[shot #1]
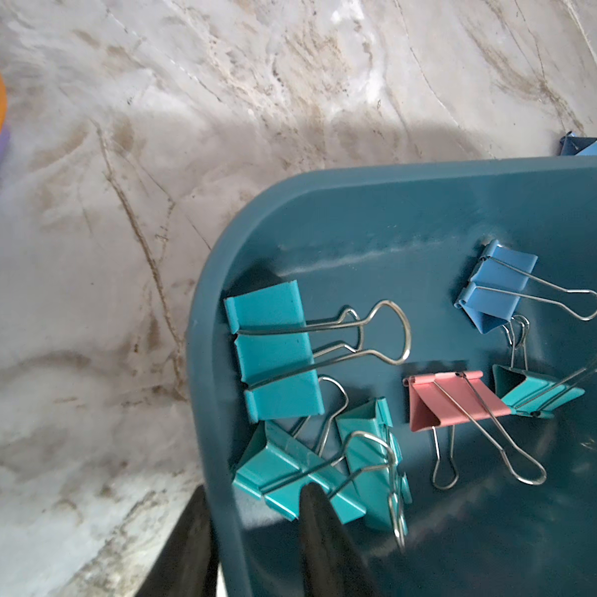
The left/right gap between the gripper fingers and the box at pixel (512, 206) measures 5 inches right.
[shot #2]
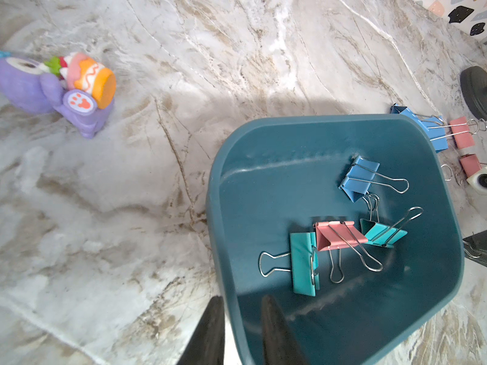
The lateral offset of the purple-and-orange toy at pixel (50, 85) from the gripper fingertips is 4 inches left.
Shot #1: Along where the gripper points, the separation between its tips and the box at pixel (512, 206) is 4 inches.
